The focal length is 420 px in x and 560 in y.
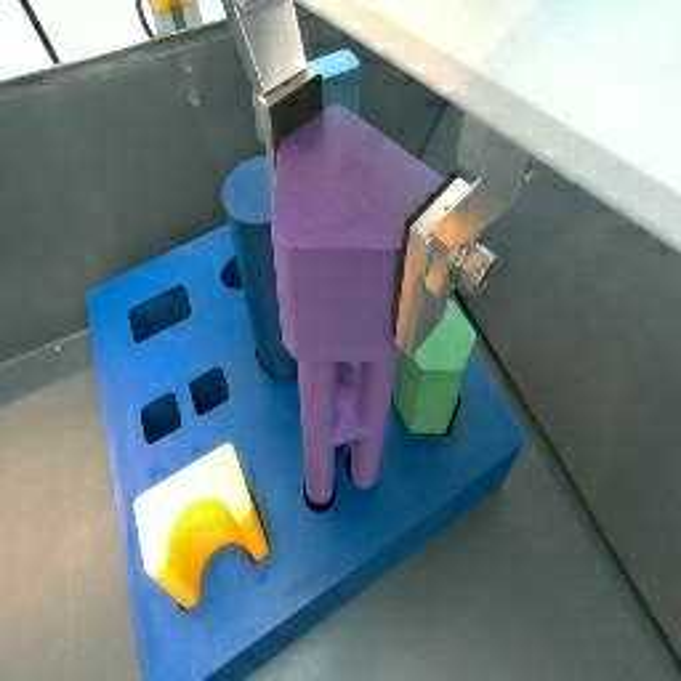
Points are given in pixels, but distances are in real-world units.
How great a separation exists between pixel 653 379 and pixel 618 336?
0.090 ft

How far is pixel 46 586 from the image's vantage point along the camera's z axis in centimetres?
26.8

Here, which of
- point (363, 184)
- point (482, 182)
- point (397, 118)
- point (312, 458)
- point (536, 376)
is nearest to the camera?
point (482, 182)

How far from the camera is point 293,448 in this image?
0.831 feet

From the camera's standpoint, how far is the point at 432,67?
0.076 metres

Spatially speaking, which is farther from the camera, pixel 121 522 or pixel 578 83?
pixel 121 522

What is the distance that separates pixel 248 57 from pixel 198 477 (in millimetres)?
135

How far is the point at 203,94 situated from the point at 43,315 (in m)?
0.193

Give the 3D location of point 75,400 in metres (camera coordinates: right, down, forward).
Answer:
(-0.208, 0.036, 0.333)

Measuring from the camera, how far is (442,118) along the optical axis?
396 millimetres

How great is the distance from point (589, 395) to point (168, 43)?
350mm

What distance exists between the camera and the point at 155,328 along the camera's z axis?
33.0 centimetres

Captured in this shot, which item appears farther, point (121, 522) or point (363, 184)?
point (121, 522)

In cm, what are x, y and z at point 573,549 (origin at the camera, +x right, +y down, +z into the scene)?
(15.6, 10.2, 26.8)

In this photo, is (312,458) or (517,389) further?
(517,389)

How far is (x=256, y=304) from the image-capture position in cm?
23.5

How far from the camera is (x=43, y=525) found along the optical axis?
0.287 m

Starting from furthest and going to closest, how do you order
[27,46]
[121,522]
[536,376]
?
1. [27,46]
2. [536,376]
3. [121,522]

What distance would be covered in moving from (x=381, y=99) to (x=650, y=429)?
27.9 cm

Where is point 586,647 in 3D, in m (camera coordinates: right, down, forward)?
(0.149, 0.136, 0.242)

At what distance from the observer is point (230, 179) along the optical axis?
213 mm

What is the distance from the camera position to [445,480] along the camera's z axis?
24.0cm

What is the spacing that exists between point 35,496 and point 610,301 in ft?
1.359
